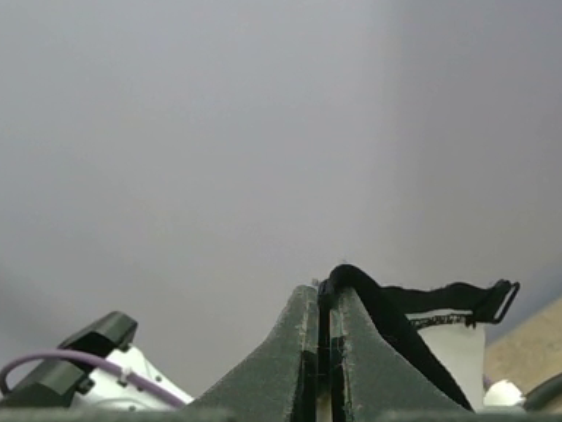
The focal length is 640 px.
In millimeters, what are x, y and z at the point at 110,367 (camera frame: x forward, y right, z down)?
(484, -127, 118)

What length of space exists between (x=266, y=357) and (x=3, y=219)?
2.347ft

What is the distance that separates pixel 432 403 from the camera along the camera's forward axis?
7.9 cm

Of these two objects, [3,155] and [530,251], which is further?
[530,251]

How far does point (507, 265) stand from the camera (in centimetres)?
98.4

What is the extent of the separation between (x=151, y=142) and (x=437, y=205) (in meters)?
0.42

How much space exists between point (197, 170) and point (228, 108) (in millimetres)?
85

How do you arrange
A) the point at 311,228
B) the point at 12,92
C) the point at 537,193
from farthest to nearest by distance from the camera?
the point at 537,193 → the point at 311,228 → the point at 12,92

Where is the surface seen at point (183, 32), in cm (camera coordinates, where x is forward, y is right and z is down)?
(76.5, -11.3, -20.9)

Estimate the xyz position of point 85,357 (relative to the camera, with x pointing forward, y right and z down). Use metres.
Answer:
(0.488, -0.147, 0.111)

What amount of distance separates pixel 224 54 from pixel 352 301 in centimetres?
69.3

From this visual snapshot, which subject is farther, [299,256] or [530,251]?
[530,251]

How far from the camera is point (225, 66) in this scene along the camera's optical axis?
2.587ft

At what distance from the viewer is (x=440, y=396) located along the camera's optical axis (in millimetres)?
79

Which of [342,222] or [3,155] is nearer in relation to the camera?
[3,155]

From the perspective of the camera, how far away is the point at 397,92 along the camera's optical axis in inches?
34.20

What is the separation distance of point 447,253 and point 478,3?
0.36 meters

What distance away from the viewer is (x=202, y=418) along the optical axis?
0.116ft

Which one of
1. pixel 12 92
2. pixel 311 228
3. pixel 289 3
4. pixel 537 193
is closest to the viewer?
pixel 12 92

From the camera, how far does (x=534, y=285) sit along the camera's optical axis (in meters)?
1.01

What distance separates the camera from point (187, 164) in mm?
796

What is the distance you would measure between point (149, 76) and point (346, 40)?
0.26 meters

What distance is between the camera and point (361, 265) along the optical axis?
0.90 m
